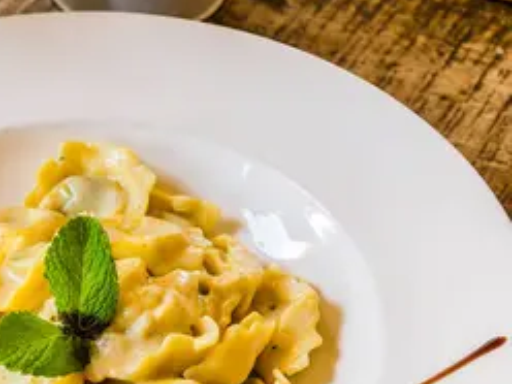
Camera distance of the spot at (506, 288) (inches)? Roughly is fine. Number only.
30
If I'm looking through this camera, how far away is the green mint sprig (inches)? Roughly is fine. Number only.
30
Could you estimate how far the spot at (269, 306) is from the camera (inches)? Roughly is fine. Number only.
31
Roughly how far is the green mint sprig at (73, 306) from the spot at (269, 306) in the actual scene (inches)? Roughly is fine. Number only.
3
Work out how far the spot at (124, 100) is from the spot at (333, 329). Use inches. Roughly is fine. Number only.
5
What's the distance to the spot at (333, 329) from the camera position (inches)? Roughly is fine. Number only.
31
